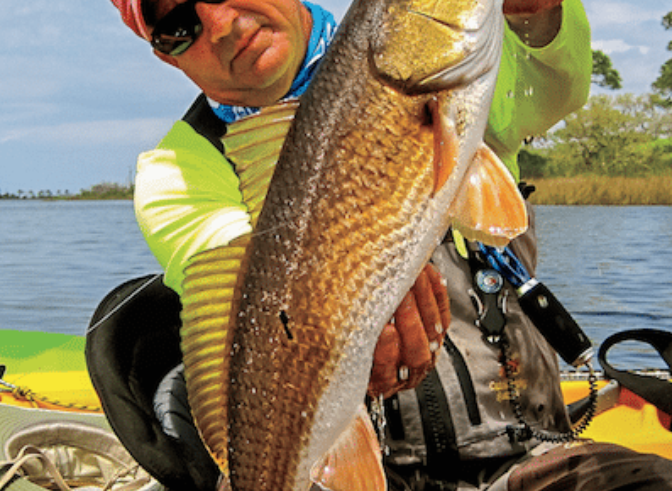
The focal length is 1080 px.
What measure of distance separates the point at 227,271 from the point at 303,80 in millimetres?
1065

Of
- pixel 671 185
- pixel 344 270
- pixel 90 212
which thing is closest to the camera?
pixel 344 270

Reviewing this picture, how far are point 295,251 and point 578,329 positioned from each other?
1517mm

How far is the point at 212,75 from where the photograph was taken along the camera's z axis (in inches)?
116

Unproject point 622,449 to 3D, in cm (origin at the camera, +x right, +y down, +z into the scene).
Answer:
(77, 55, 293)

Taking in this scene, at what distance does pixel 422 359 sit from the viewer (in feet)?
7.14

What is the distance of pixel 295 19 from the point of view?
2959 mm

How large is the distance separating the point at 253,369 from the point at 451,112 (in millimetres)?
587

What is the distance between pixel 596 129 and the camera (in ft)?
183

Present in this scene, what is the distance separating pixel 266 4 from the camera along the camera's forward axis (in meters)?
2.87

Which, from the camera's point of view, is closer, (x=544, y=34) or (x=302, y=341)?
(x=302, y=341)

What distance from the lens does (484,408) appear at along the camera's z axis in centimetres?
299

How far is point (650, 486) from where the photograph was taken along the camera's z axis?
2.71m

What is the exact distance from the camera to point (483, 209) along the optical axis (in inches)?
75.9

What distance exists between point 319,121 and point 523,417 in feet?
4.71

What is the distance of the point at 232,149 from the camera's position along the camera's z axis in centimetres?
219

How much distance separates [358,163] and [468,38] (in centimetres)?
27

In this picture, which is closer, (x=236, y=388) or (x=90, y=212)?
(x=236, y=388)

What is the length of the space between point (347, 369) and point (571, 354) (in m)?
1.36

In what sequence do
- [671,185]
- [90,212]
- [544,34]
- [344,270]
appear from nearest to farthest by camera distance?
[344,270]
[544,34]
[671,185]
[90,212]

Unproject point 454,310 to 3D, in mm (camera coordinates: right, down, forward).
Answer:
(328, 183, 3033)

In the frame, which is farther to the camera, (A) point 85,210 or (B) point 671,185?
(A) point 85,210

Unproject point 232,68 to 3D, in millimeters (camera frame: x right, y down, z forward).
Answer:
(-278, -471, 2905)
